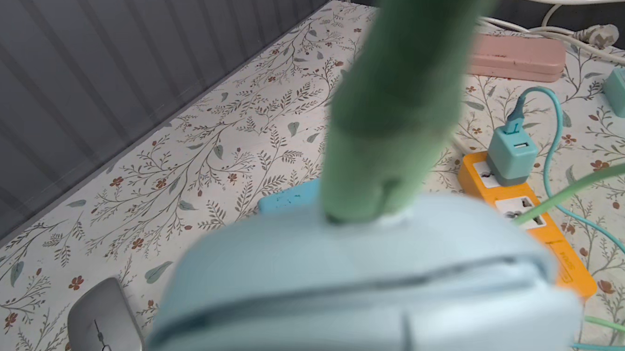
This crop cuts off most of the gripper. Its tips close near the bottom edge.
Lateral offset direction of the grey mouse relative to the TCP: left or right? left
After a 20 centimeters push forward along its pointing axis, is the end effector still shy of the grey mouse? no
